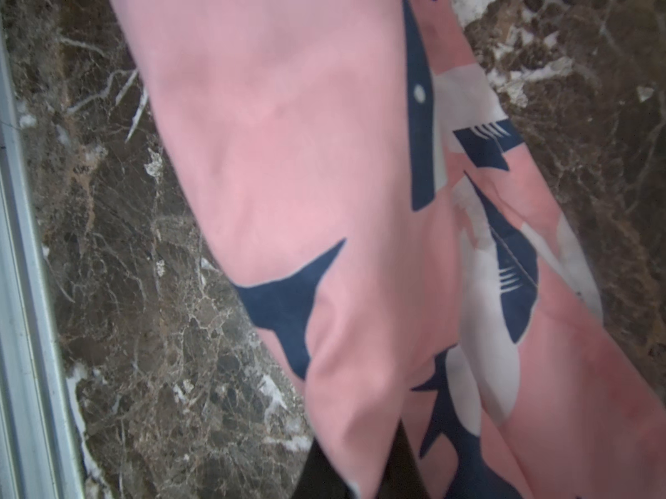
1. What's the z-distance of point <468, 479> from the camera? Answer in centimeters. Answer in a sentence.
The z-distance from the camera to point <468, 479> is 10.4 centimeters.
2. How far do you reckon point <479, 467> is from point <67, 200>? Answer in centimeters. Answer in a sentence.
Point <479, 467> and point <67, 200> are 26.1 centimeters apart.
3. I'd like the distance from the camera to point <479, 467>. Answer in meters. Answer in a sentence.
Point <479, 467> has a depth from the camera of 0.107 meters.
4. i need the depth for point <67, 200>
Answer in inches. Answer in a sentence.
In camera coordinates, point <67, 200> has a depth of 7.3 inches.
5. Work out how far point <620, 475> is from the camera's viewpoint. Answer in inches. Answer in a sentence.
Point <620, 475> appears at a camera distance of 4.2 inches.
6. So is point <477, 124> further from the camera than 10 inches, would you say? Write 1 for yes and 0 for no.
0
